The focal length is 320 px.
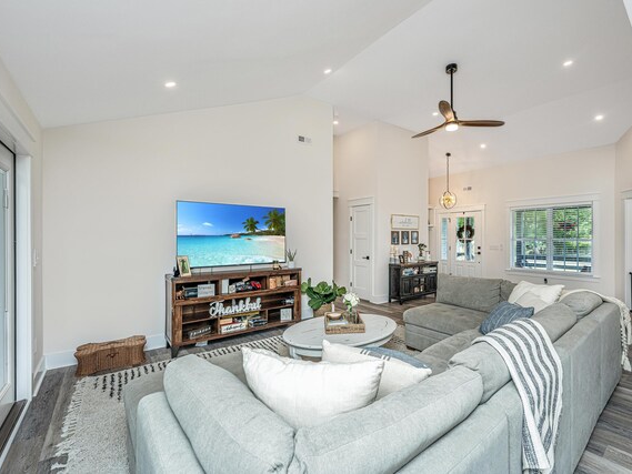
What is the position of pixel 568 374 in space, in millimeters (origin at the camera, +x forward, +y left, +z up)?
(1592, -1250, -684)

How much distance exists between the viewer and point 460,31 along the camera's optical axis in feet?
11.4

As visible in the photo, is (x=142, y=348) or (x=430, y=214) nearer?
(x=142, y=348)

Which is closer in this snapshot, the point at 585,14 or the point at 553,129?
the point at 585,14

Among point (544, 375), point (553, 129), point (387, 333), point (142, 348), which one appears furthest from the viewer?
point (553, 129)

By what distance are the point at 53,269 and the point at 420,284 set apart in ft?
18.7

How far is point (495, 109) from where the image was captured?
559cm

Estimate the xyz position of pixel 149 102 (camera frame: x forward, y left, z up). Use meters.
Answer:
(2.89, 1.53, 1.23)

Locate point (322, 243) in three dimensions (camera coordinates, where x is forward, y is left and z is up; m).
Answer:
(5.00, -0.10, -0.11)

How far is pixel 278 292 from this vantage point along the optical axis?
4154mm

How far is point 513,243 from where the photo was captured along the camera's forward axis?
7229 mm

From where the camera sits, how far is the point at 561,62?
4.08m

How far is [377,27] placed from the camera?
2.79 meters

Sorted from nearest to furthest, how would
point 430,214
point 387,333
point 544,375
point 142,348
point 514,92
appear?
point 544,375 → point 387,333 → point 142,348 → point 514,92 → point 430,214

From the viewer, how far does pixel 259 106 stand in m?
4.37

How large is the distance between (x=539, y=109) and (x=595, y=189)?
1.98 metres

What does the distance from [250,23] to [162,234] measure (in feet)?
8.19

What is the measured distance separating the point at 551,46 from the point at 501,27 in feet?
2.73

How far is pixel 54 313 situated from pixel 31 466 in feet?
5.65

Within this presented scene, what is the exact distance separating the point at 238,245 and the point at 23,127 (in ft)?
7.37

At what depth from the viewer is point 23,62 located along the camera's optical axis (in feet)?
5.87

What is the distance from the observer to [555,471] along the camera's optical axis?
4.90 feet

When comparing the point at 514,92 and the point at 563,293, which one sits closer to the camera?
the point at 563,293
